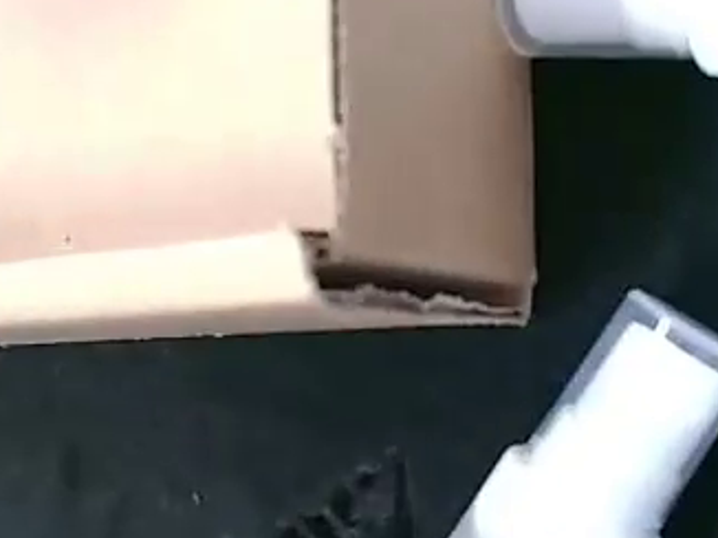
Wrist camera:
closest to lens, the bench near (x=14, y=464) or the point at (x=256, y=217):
the point at (x=256, y=217)
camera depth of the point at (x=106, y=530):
0.17 m
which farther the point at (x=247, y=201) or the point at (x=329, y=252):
the point at (x=247, y=201)
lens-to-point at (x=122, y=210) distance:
0.17 m
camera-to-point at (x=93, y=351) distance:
0.17 m
